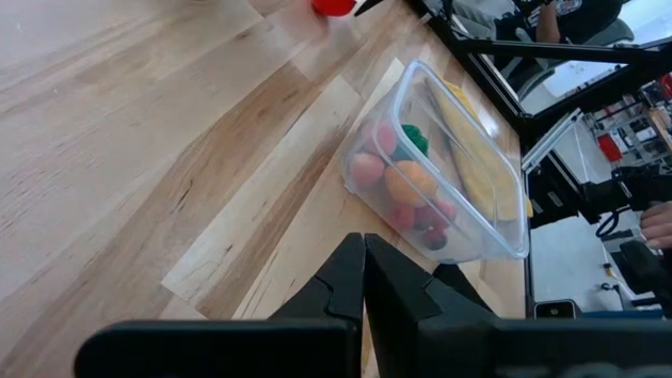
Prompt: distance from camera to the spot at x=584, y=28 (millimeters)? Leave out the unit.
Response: 1472

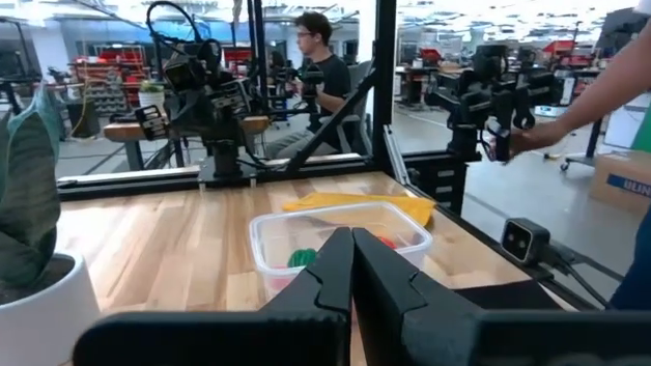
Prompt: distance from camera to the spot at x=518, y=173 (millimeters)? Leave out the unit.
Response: 3470

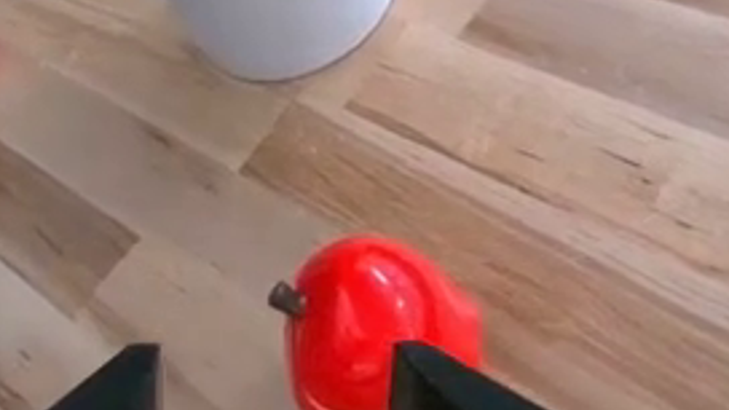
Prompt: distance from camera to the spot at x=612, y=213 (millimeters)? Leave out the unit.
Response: 306

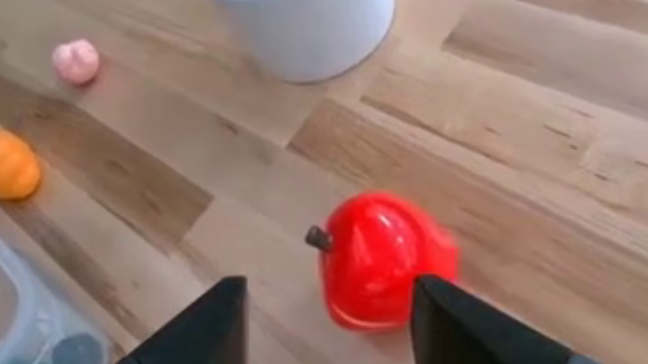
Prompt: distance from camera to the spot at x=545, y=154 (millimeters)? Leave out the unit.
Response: 300

